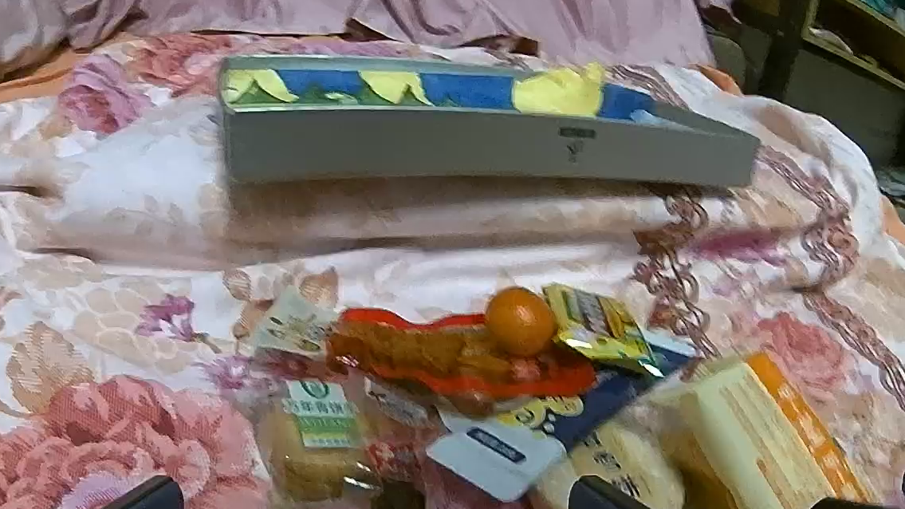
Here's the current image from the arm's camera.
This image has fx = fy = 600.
From the camera's view, can you rule out the green-labelled pastry being to the right of the small orange fruit near (x=519, y=321)?
=> Yes
Seen by the camera, which item is not farther left, the small orange fruit near (x=519, y=321) or the green-labelled pastry?
=> The small orange fruit
